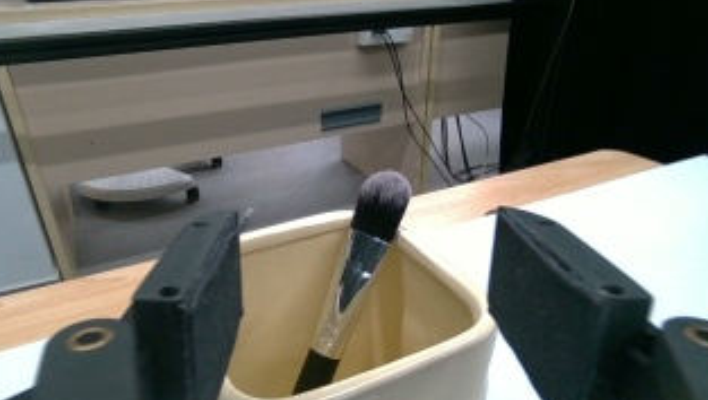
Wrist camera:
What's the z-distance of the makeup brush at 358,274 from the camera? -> Depth: 0.6 ft.
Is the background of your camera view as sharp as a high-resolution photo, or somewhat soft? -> Somewhat soft and grainy
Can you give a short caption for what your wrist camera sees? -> Makeup brush in a cream container between gripper jaws
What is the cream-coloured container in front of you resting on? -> It is resting on a table with a white covering and a wooden edge.
